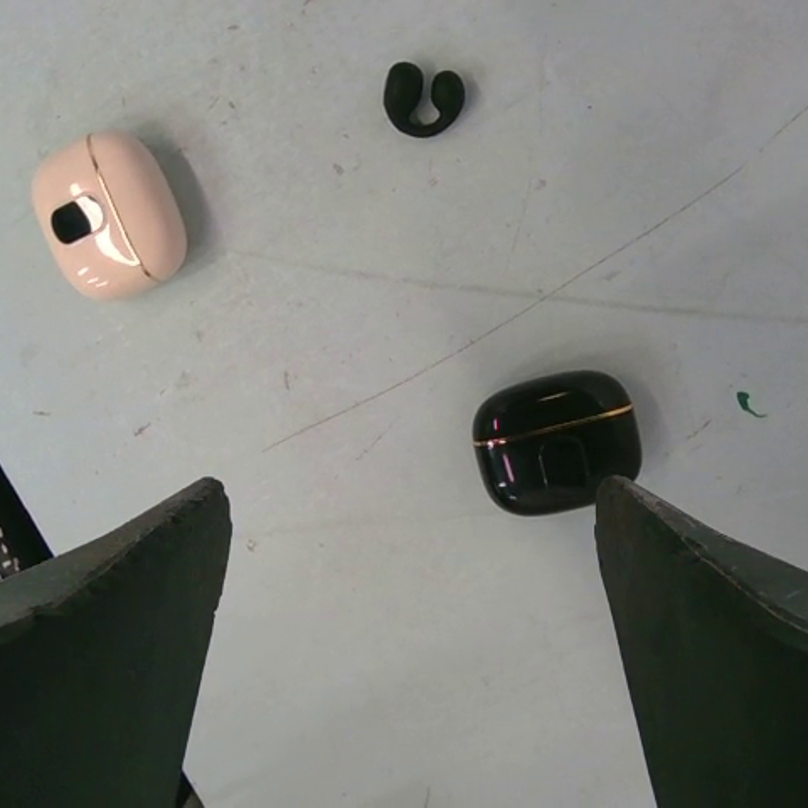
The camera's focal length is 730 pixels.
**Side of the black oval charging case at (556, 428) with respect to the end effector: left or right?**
Right.

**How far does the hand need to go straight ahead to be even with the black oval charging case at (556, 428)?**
6.1 centimeters.

